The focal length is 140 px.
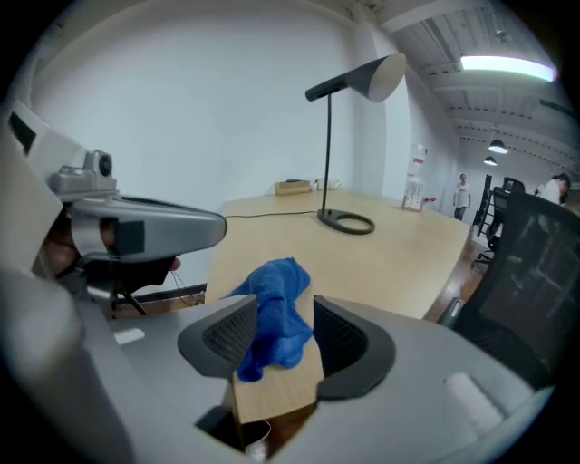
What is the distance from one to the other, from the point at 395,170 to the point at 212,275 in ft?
5.235

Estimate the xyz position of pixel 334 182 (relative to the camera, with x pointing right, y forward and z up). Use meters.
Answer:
(0.370, 1.024, 0.364)

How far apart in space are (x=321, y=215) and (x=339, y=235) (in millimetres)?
129

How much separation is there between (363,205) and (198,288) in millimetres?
1414

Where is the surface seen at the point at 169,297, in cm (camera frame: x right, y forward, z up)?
(-112.2, 96.3, -65.4)

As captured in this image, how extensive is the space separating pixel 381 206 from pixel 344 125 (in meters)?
0.884

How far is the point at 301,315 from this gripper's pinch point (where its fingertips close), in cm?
9.9

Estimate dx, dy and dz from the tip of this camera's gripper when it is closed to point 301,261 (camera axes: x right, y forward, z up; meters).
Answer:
(0.035, 0.176, -0.017)

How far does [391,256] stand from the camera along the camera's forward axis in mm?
270

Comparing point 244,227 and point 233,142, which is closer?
point 244,227

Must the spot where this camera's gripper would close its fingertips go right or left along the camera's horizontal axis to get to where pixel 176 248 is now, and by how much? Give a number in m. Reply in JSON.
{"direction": "left", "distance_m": 0.063}

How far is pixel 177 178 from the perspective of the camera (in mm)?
725

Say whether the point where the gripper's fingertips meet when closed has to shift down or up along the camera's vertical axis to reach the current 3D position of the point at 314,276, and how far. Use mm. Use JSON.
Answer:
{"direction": "down", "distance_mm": 36}

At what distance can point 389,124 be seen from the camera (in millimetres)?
860

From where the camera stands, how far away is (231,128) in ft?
2.405

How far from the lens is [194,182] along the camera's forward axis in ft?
2.551

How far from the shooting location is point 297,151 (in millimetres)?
951

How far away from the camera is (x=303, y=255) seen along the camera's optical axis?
0.303 metres

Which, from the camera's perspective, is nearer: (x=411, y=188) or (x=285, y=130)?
(x=411, y=188)

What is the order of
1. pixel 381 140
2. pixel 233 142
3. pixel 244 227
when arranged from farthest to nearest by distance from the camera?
pixel 381 140, pixel 233 142, pixel 244 227

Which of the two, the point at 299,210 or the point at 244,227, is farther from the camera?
the point at 299,210

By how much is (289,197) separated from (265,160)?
0.325m

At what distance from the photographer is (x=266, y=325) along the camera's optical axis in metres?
0.125

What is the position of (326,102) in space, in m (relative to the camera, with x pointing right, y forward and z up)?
(0.314, 0.859, 1.024)

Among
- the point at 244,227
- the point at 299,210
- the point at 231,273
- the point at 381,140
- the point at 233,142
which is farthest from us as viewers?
the point at 381,140

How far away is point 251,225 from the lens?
1.563 feet

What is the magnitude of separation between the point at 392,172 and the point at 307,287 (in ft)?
4.708
